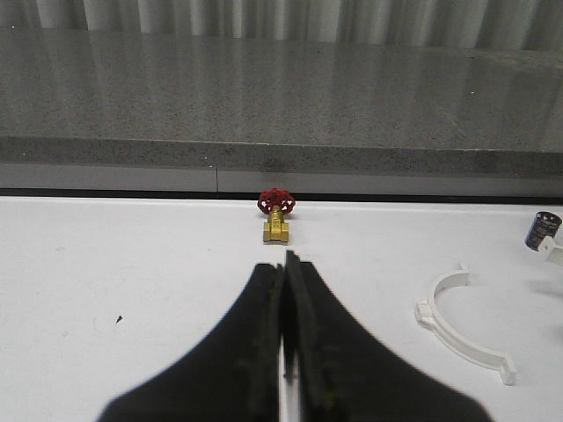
Estimate the distance between the camera and the surface at column 47, row 403. -> 14.6 inches.
Estimate the distance between the camera and the surface at column 94, row 202. -> 24.7 inches.
Estimate the distance between the camera and the surface at column 456, row 215. -> 25.1 inches.
Estimate the distance between the camera and the surface at column 175, row 174. -> 24.7 inches.
